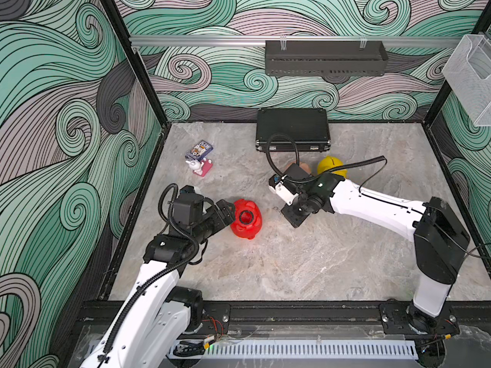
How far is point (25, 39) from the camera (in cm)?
60.2
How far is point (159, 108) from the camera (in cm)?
119.9
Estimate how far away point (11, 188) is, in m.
0.576
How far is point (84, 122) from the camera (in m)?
0.790
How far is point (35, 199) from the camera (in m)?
0.634
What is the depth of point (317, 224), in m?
0.935
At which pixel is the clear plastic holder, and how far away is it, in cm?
(482, 80), 80.6 cm
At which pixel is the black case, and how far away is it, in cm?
(290, 129), 114.5 cm
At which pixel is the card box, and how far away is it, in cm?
(202, 148), 112.2 cm
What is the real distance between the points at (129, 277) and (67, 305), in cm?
14.6
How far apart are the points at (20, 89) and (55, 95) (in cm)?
9.3
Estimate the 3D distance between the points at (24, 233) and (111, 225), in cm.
30.8
